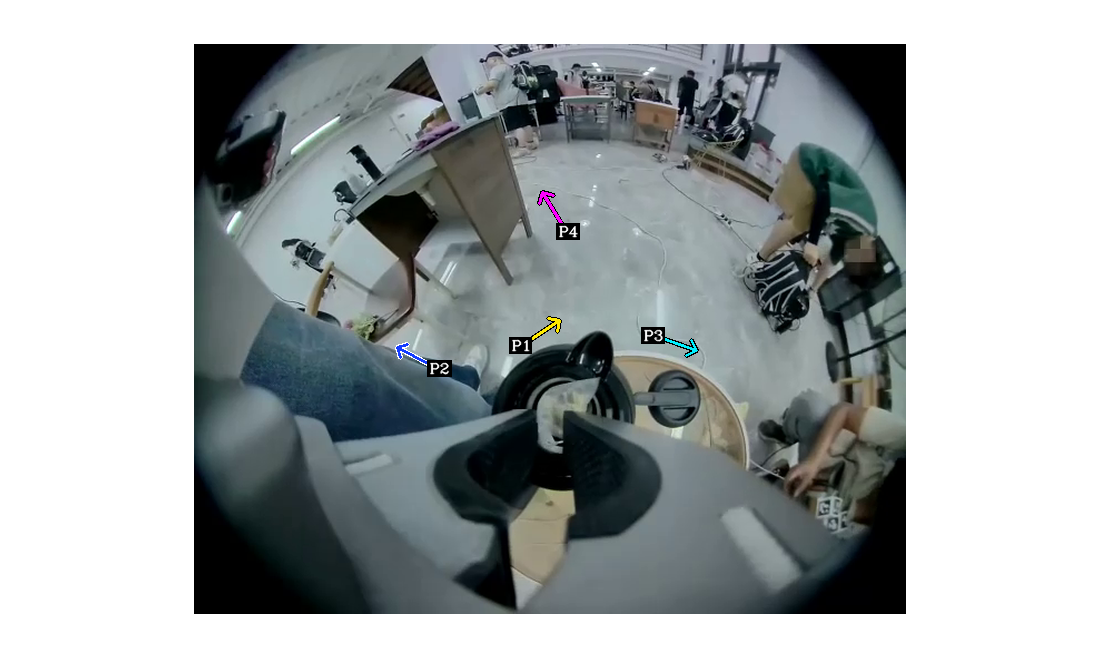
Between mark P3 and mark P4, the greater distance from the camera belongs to mark P4.
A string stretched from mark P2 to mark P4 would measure one hundred eighty centimetres.
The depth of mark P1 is eighty-six centimetres.
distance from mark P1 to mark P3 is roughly seventy-three centimetres
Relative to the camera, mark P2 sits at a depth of ninety-seven centimetres.
